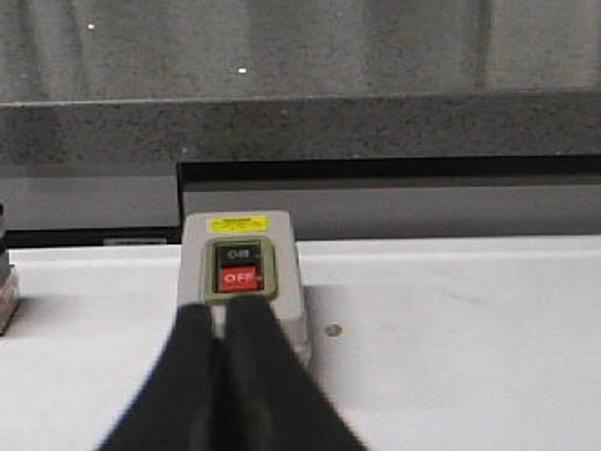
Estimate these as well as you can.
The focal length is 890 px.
camera-to-spot at pixel x=19, y=171 distance - 20.7 inches
measured depth of the spot at pixel x=17, y=379 - 17.0 inches
the spot at pixel x=382, y=143 range from camera - 20.2 inches
the spot at pixel x=348, y=80 camera distance - 20.5 inches
camera depth of the spot at pixel x=382, y=431 - 15.9 inches
camera depth of the spot at pixel x=373, y=134 - 20.1 inches
